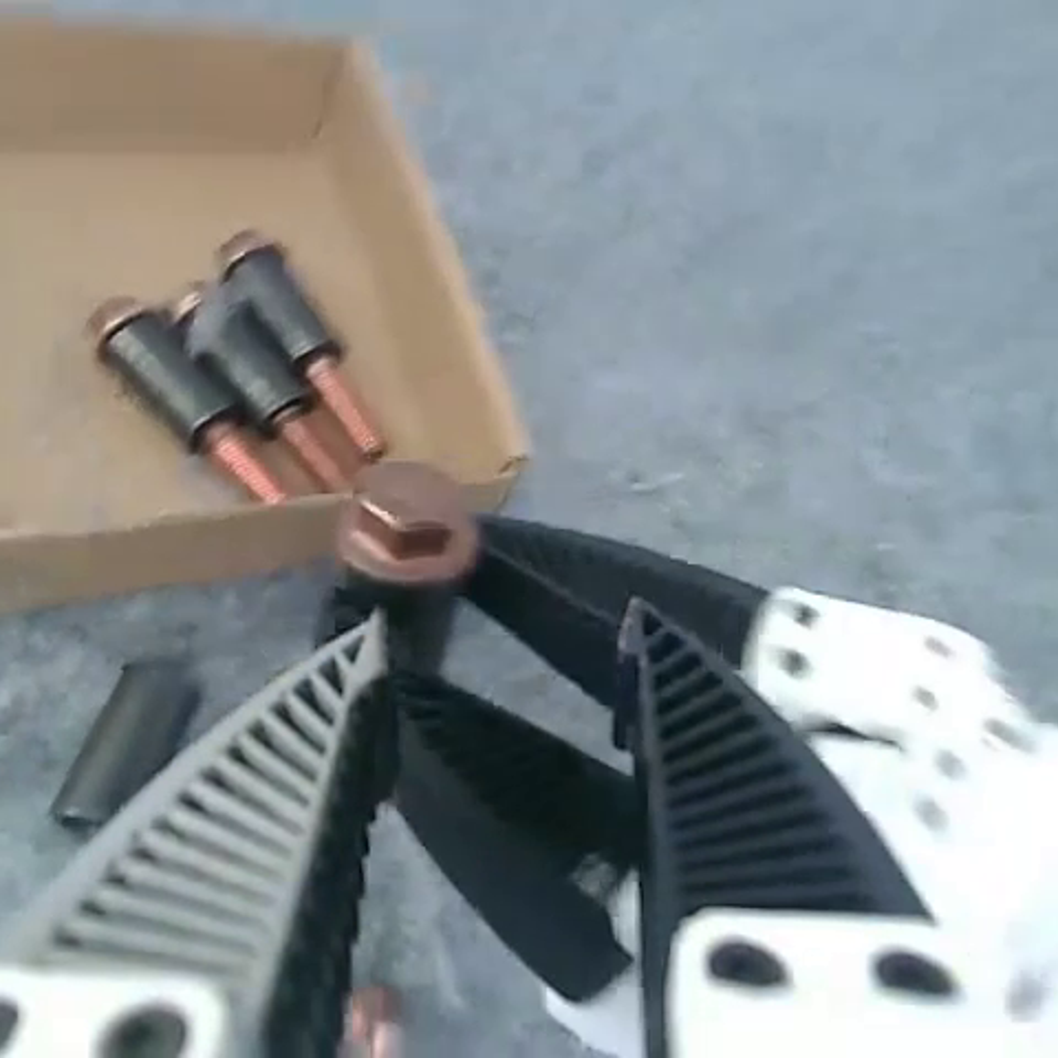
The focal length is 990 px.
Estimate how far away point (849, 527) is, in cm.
29.3
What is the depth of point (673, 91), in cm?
37.9
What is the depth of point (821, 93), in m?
0.406
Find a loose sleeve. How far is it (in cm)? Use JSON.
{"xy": [126, 741], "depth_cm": 19.7}
